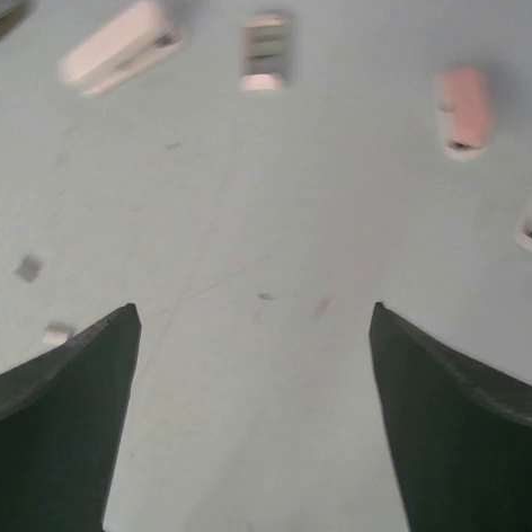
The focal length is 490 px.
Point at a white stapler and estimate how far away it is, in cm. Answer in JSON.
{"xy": [140, 38], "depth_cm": 40.4}
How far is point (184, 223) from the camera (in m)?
0.424
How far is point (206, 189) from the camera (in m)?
0.421
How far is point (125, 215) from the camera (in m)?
0.439
